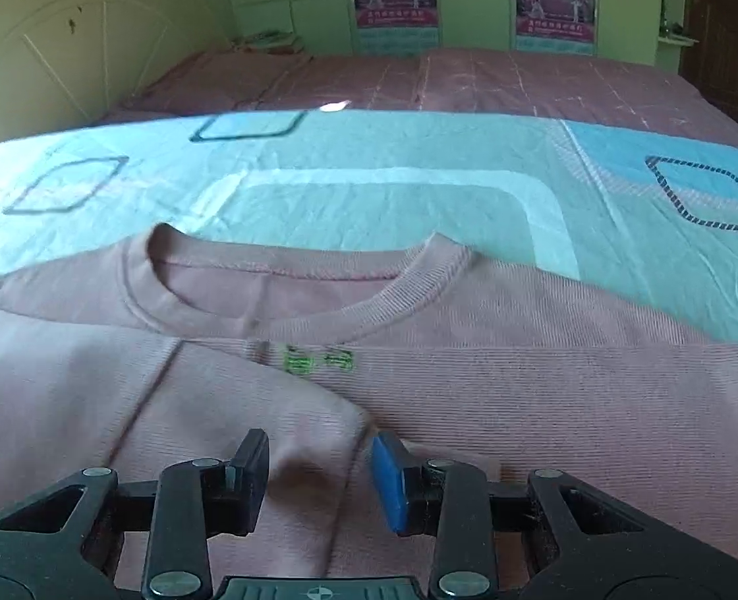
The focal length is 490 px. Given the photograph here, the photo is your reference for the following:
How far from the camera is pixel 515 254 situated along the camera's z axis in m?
0.274

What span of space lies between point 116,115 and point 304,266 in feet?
4.241

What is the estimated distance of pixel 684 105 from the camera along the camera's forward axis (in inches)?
45.88

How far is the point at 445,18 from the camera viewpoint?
198.6cm

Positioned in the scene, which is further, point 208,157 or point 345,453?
point 208,157

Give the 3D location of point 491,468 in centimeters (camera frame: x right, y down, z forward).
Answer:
(4.4, 5.8, 16.3)

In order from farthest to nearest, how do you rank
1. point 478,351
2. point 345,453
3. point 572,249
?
point 572,249 → point 478,351 → point 345,453

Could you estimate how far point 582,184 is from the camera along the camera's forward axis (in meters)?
0.331

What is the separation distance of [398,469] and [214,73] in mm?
1714

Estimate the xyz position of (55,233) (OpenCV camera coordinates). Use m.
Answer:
(-0.244, -0.056, 0.330)

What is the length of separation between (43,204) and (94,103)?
1087mm

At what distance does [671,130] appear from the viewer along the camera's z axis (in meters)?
1.000

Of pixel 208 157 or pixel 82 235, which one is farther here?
pixel 208 157

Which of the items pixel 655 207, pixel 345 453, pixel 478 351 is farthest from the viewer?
pixel 655 207

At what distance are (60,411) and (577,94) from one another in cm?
138.4

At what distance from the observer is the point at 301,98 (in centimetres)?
137.5

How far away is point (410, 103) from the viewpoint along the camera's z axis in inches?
49.39

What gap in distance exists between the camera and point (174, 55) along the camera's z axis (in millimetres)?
1590

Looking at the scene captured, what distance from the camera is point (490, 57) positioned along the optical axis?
1.503m

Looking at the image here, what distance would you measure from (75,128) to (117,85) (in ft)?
0.831

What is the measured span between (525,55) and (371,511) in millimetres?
1766

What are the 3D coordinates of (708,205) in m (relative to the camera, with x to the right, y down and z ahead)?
(0.263, -0.075, 0.311)

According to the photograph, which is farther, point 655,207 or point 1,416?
point 655,207
